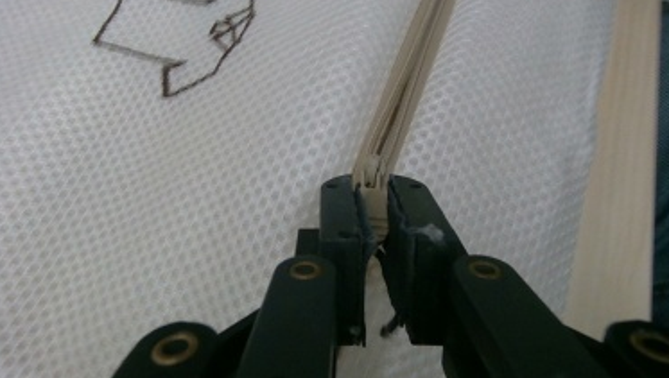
Query: So is pixel x=47, y=27 further from the camera than 7 centimetres, would you say? Return JSON.
Result: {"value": true}
Query: Would you say pixel x=199, y=77 sits under 8.3 centimetres away from the camera? Return JSON.
Result: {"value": false}
Query: What's the distance to the strip near x=413, y=81 from the camera position (centimeters)? Return JSON.
Result: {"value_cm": 13.9}
Query: farther from camera: pixel x=470, y=283 or pixel x=90, y=108? Return JSON.
Result: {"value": "pixel x=90, y=108"}
